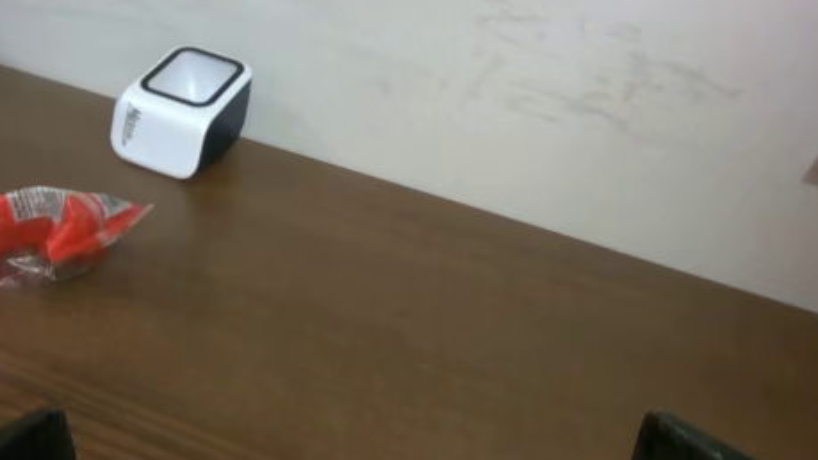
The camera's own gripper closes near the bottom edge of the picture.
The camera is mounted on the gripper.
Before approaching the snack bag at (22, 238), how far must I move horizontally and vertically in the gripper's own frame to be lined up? Left: 0.192 meters, down: 0.073 meters
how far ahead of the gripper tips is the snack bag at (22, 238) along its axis 0.227 meters
